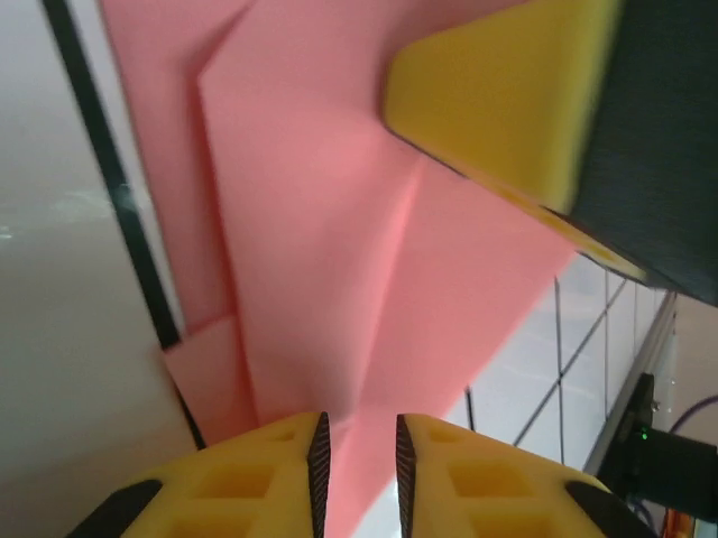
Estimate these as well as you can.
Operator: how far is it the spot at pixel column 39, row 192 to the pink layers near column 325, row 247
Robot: About 5.1 cm.
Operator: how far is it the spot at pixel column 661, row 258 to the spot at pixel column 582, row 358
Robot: About 24.3 cm.
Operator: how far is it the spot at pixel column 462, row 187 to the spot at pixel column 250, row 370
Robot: About 6.5 cm.
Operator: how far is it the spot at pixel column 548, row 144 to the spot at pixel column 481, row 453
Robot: About 5.1 cm.
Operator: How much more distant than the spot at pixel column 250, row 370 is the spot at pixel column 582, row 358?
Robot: About 19.2 cm.
